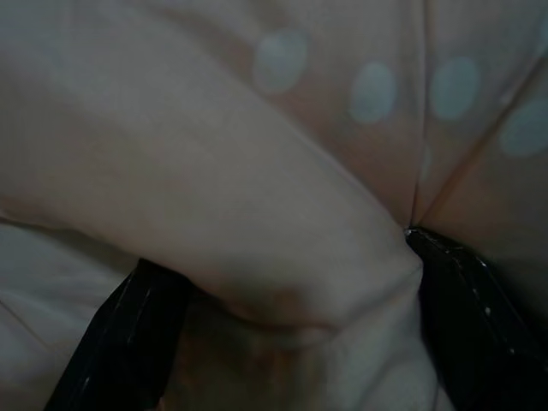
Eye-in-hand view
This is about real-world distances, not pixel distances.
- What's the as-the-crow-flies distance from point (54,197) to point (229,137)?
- ~44 mm
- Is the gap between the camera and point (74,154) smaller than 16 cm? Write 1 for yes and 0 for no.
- 1
